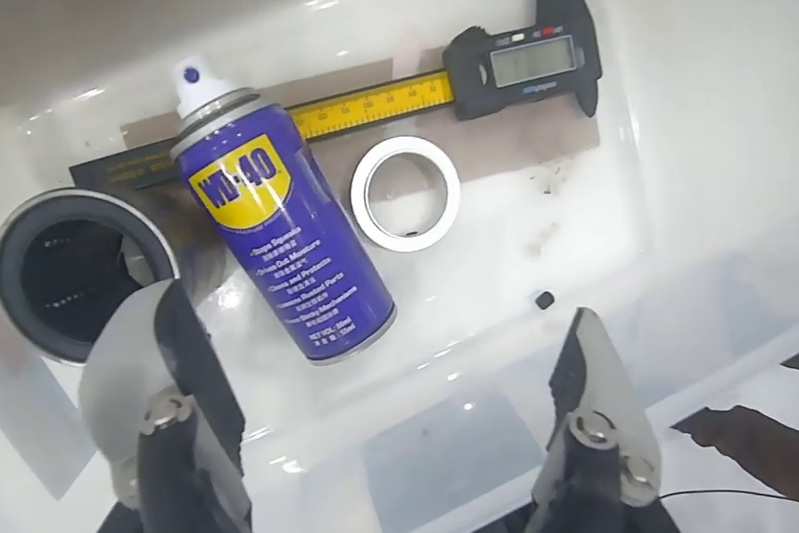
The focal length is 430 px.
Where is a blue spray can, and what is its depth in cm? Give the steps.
Position in the image: (276, 226)
Edges: (224, 239), (321, 171)
Apparent size = sqrt((321 - 224)**2 + (239 - 171)**2) = 118 px
True size ~ 3.8 cm
Depth = focal length * true size / apparent size = 430 * 3.8 / 118 = 13.8 cm
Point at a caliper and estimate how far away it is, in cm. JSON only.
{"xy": [533, 61], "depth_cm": 18.3}
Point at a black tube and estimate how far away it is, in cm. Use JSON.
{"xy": [75, 274], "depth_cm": 13.3}
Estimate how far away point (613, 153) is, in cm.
21.8
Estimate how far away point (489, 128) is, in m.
0.201
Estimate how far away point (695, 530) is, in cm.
127.0
